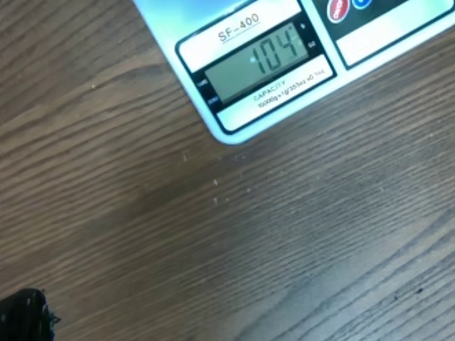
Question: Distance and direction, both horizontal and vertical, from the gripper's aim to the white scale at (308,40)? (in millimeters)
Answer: 20 mm right and 24 mm up.

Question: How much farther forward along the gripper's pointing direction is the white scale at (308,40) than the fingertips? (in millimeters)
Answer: 166 mm.

